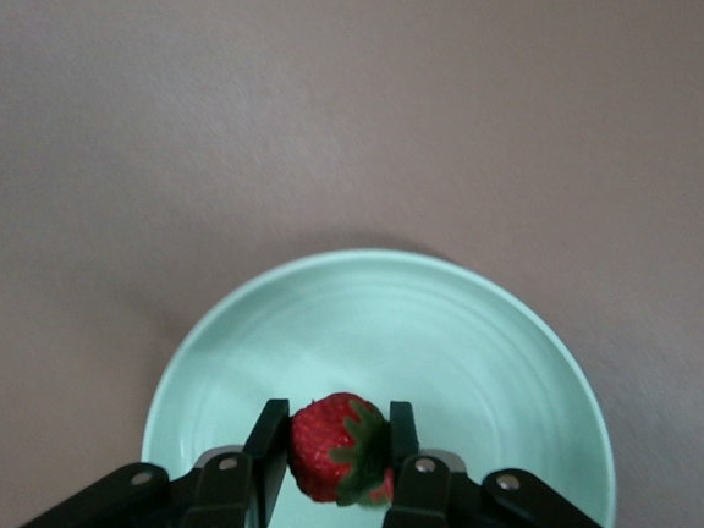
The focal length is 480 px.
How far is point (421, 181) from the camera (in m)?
0.216
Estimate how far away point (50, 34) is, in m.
0.225
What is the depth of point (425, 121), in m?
0.215
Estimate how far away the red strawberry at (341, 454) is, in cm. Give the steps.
Physical size ~ 3.2 cm
Opposite edges: (341, 392), (341, 505)
Apparent size = 505 - 392 = 113 px
Depth = focal length * physical size / apparent size = 480 * 3.2 / 113 = 13.6 cm
